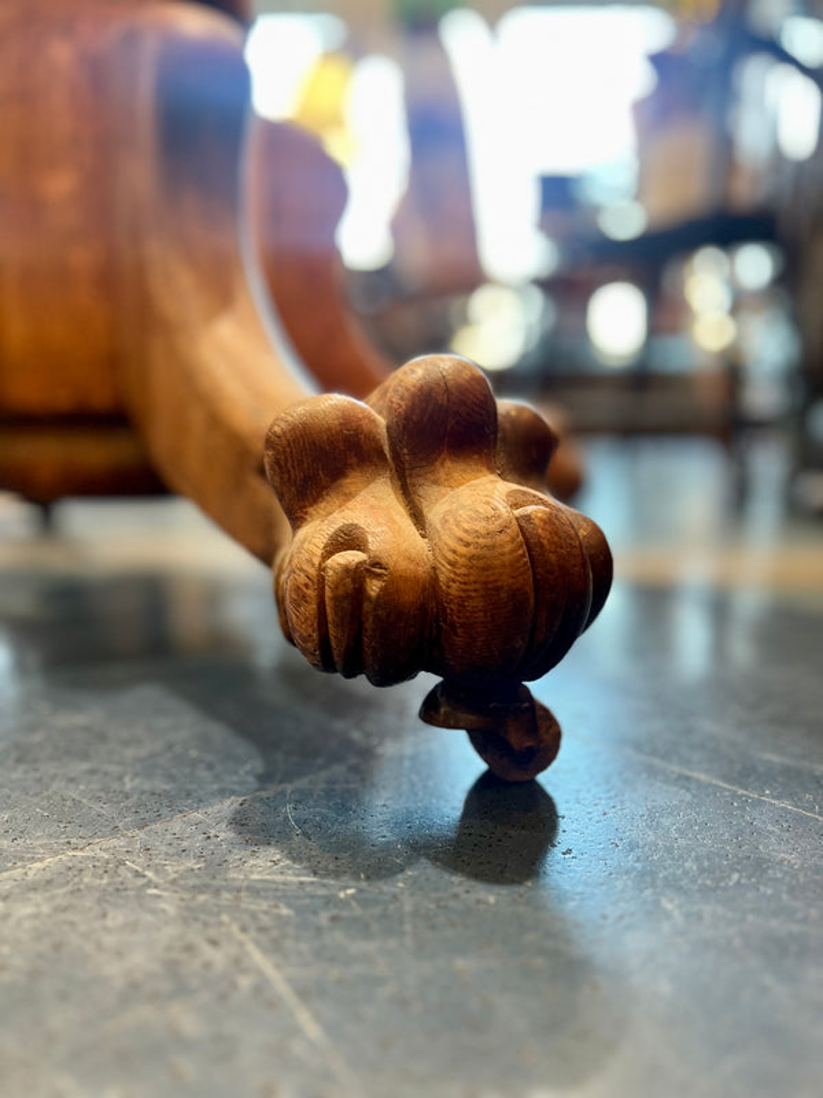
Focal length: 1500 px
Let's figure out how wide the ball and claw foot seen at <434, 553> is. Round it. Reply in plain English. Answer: My estimate is 0.09 metres.
